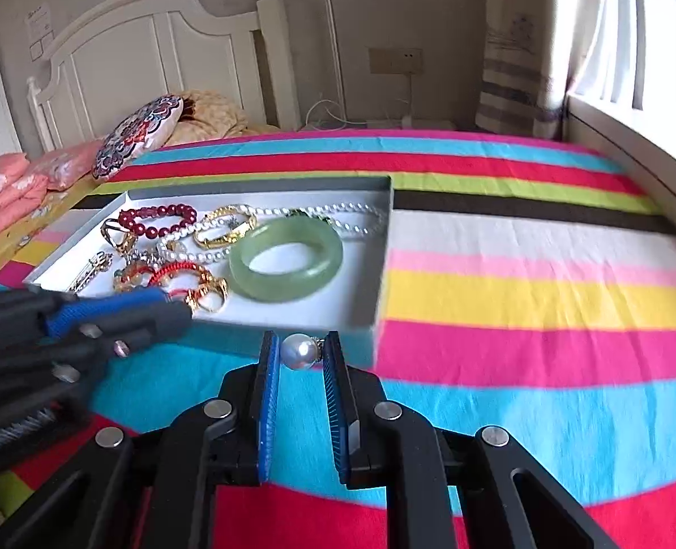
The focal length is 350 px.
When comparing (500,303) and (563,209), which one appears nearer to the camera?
(500,303)

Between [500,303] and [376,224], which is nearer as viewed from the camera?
[500,303]

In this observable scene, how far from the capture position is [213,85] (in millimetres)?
1100

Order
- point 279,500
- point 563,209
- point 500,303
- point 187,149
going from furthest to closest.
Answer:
point 187,149
point 563,209
point 500,303
point 279,500

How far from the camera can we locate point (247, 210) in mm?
302

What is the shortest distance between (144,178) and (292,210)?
1.040ft

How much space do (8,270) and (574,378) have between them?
1.838ft

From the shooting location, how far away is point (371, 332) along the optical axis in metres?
0.155

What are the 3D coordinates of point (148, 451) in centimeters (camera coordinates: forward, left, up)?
(6.7, 4.4, -4.3)

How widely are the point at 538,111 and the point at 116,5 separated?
5.055ft

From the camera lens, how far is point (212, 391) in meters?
0.172

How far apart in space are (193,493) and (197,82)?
138.8cm

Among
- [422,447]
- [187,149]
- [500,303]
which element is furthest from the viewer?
[187,149]

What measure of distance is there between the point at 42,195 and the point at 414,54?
148.4 cm

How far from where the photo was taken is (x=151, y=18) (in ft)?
3.058

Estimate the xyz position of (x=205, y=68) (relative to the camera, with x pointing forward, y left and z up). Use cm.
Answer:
(105.8, 47.0, 76.3)

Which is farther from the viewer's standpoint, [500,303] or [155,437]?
[500,303]

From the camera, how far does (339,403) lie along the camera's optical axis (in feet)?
0.295

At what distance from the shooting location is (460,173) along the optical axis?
362mm

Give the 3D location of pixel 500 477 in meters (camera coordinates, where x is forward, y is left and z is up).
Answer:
(0.060, -0.036, -0.043)

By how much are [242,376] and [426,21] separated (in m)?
1.169

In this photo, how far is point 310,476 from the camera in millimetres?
135

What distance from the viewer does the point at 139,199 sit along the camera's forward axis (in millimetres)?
342
